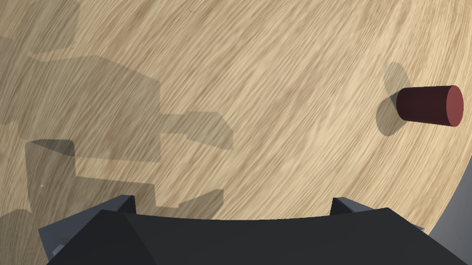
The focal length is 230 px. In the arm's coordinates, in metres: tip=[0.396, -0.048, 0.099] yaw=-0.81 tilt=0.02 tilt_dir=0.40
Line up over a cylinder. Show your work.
Cylinder: at (431, 105)
Where the gripper would land: (227, 164)
Error right in the image ≈ 0.182 m
Error up in the image ≈ 0.063 m
Image right, in the arm's axes = (cos(yaw), sin(yaw)) = (cos(-0.81), sin(-0.81)) = (0.689, -0.724)
Image up, in the arm's axes = (-sin(yaw), cos(yaw)) = (0.724, 0.689)
Move = error right * image right + error up * image up = 0.182 * (0.689, -0.724) + 0.063 * (0.724, 0.689) = (0.171, -0.088) m
New position = tip + move = (0.396, -0.048) + (0.171, -0.088) = (0.567, -0.136) m
Length of the move = sqrt(0.171^2 + (-0.088)^2) = 0.192 m
Already lined up (within 0.02 m)? 0.192 >= 0.02, so no
